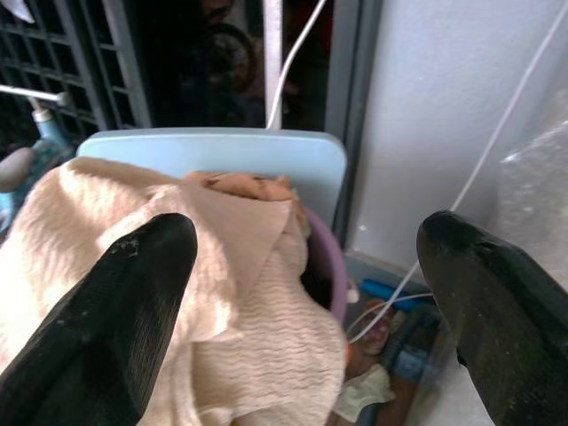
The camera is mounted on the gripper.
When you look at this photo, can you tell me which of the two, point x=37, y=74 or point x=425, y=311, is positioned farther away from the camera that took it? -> Point x=37, y=74
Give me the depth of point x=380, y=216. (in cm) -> 94.3 cm
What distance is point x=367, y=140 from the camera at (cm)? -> 85.6 cm
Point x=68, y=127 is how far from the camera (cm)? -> 129.5 cm
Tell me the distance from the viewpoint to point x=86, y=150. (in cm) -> 48.5 cm
